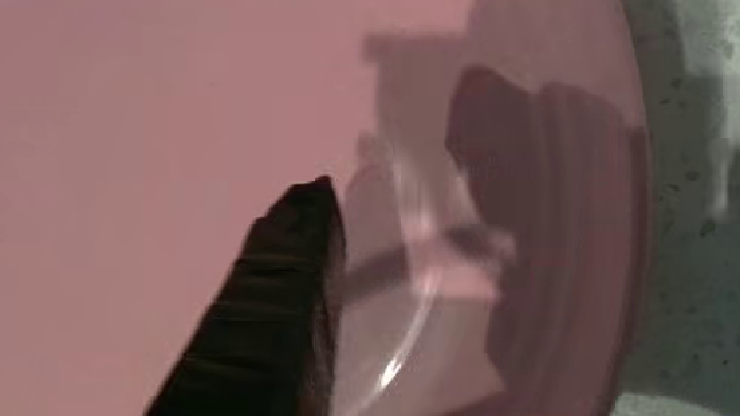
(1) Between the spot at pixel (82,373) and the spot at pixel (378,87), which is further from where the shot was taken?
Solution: the spot at pixel (82,373)
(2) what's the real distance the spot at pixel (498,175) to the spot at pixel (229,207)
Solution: 5.9 cm
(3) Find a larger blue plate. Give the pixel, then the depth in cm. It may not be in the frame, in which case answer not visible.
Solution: not visible
